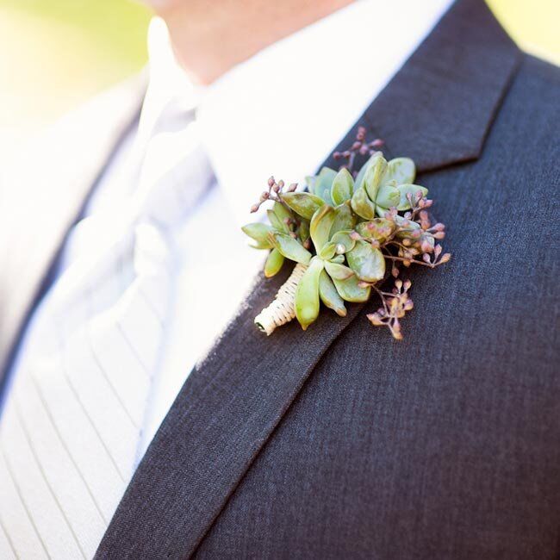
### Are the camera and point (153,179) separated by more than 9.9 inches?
Yes.

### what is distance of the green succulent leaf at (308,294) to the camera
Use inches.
Somewhere near 18.0 inches.

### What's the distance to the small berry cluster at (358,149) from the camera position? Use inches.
It's about 19.9 inches away.

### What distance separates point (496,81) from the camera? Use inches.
Its depth is about 21.3 inches.

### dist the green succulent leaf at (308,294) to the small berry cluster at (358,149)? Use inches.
It comes to 3.9 inches.

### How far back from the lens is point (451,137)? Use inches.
Depth: 20.4 inches.

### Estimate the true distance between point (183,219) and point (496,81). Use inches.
approx 8.6 inches

